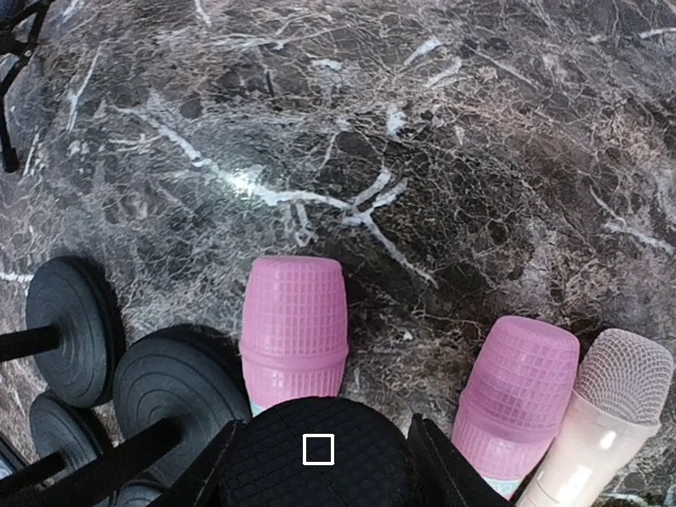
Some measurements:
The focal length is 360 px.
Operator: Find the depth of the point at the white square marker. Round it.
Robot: Maybe 7 cm.
